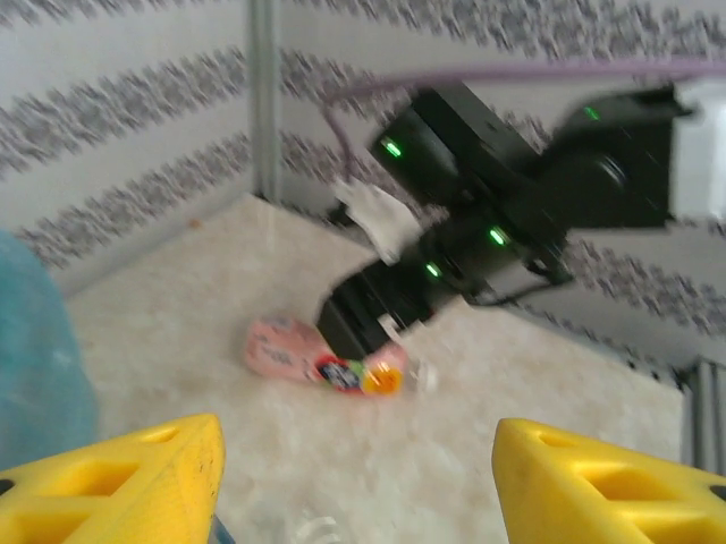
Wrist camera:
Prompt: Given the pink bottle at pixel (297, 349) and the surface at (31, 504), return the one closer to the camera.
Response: The surface at (31, 504), by the look of it.

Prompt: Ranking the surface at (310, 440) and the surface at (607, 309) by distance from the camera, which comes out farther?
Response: Looks like the surface at (607, 309).

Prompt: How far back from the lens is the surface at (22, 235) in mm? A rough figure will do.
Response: About 498 millimeters from the camera.

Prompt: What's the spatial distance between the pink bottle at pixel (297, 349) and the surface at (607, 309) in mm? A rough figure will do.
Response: Just about 443 millimeters.

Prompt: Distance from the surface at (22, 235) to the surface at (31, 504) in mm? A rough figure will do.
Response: They're about 557 millimeters apart.

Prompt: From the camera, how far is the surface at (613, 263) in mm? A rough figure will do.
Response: It's roughly 585 millimeters from the lens.

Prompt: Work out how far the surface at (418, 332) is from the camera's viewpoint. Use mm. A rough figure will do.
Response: 580 millimeters.

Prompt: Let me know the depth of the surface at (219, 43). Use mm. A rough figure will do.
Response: About 625 millimeters.

